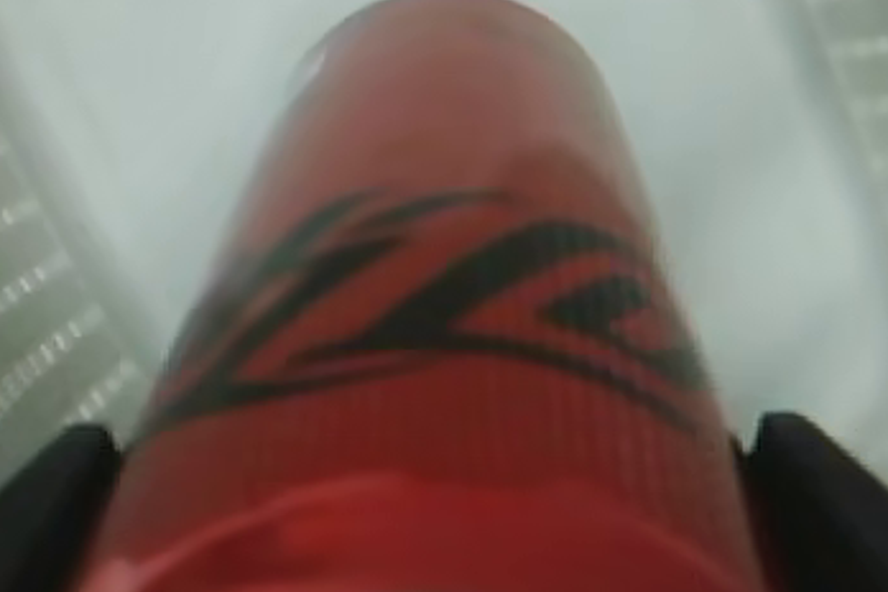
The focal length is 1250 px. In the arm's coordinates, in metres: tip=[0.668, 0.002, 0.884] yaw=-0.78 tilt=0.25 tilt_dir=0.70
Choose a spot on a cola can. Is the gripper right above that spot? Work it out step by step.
Cola can: pixel (432, 335)
Where the gripper would land: (439, 524)
Offset right in the image ~ -0.002 m
Offset up in the image ~ 0.026 m
Image right, in the arm's axes = (cos(yaw), sin(yaw)) = (cos(-0.78), sin(-0.78)) = (0.711, -0.703)
Image up, in the arm's axes = (-sin(yaw), cos(yaw)) = (0.703, 0.711)
Move = offset right * image right + offset up * image up = -0.002 * (0.711, -0.703) + 0.026 * (0.703, 0.711) = (0.017, 0.020) m
Target = tip + move = (0.668, 0.002) + (0.017, 0.020) = (0.685, 0.022) m
Distance to move = sqrt(0.017**2 + 0.020**2) = 0.026 m
Lined up (within 0.02 m)? 0.026 >= 0.02, so no
